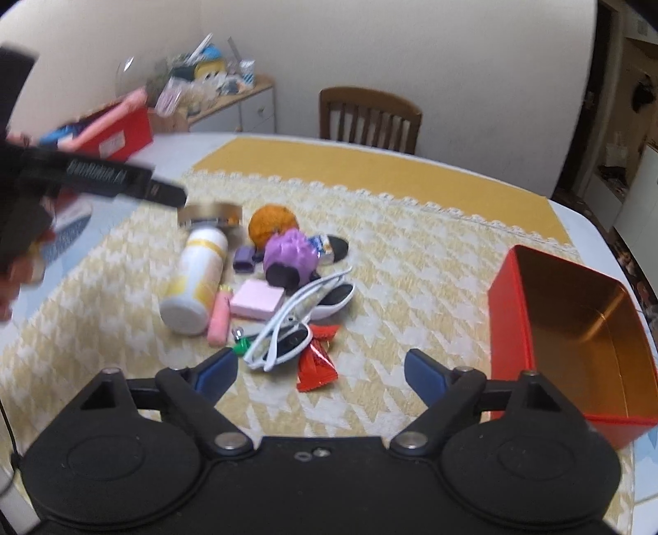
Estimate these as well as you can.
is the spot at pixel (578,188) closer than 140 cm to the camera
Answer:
No
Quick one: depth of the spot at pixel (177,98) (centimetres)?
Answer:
61.2
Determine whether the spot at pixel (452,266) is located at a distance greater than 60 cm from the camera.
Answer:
No
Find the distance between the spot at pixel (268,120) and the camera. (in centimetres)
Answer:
113.1
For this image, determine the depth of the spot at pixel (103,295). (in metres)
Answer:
0.284
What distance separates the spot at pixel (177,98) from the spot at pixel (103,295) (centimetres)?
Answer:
59.2
